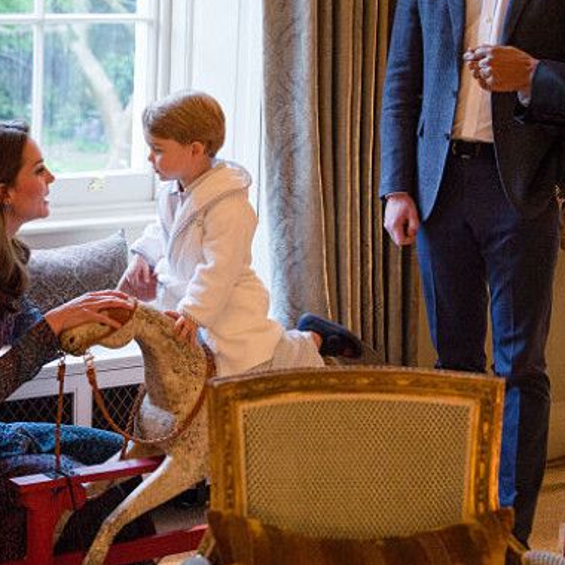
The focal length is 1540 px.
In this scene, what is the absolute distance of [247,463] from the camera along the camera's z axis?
2.43 meters

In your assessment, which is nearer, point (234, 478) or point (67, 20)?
point (234, 478)

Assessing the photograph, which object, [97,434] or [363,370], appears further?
[97,434]

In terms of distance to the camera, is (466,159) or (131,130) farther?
(131,130)

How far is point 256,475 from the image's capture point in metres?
2.43

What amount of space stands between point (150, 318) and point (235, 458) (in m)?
0.94

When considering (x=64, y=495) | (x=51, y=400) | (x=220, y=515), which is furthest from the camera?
(x=51, y=400)

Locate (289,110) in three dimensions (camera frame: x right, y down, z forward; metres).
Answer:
(0.02, -0.46, 4.07)

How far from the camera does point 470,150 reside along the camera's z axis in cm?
366

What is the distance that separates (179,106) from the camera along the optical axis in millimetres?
3435

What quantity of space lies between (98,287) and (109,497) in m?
0.71

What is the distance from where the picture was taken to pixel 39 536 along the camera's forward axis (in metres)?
3.31

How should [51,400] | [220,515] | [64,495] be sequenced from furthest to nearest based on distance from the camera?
1. [51,400]
2. [64,495]
3. [220,515]

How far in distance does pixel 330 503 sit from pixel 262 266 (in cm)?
193

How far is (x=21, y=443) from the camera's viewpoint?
354cm

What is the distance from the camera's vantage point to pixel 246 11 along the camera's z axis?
423 centimetres

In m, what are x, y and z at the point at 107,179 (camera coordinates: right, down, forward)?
(-0.50, -0.30, 4.43)

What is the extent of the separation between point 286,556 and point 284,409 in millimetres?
243

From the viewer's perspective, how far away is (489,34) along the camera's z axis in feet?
12.0

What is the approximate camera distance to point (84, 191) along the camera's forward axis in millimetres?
4396

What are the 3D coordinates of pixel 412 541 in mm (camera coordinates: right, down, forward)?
(200, 399, 2390)

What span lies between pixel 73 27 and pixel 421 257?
123 cm

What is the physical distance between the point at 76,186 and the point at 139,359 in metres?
0.62
